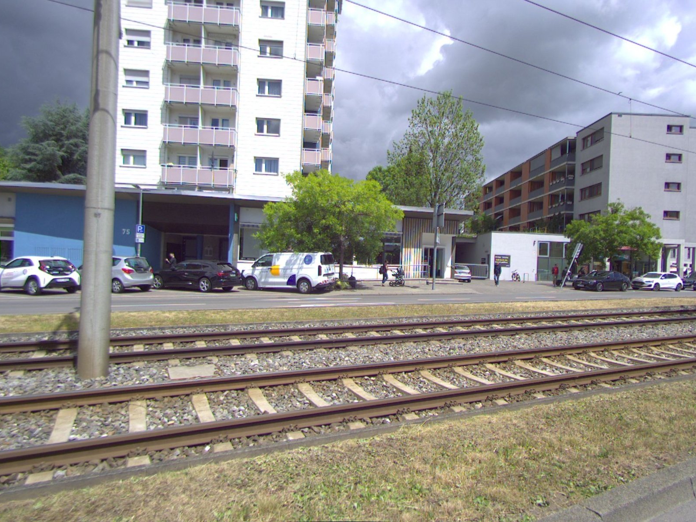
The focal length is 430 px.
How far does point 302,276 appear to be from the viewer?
21090 millimetres

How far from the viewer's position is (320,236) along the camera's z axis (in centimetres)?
2290

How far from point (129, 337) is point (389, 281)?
19.9m

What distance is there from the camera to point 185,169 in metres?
30.2

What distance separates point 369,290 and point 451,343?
519 inches

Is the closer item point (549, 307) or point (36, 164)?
point (549, 307)

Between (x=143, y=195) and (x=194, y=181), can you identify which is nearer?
(x=143, y=195)

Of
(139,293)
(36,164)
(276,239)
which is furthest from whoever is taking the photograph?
(36,164)

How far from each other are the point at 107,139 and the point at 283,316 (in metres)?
6.07

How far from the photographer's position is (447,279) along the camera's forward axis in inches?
1145

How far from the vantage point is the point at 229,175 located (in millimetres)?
30444

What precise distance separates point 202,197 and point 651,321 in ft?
77.3

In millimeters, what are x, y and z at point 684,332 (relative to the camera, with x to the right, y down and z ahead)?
(7907, 1629, 10082)

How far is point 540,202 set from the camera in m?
60.6

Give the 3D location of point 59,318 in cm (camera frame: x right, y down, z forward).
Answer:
(-630, 120, 933)

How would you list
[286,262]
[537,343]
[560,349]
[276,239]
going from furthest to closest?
[276,239] → [286,262] → [537,343] → [560,349]

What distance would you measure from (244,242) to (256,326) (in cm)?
1974

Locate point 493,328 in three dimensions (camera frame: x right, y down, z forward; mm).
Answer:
(3433, 1541, 10151)

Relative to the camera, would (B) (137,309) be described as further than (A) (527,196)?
No

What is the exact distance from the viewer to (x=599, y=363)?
24.0ft

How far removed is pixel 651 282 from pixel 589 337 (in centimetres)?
3119

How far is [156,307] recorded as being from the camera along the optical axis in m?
12.5

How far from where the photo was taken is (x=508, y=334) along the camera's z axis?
9.97 metres
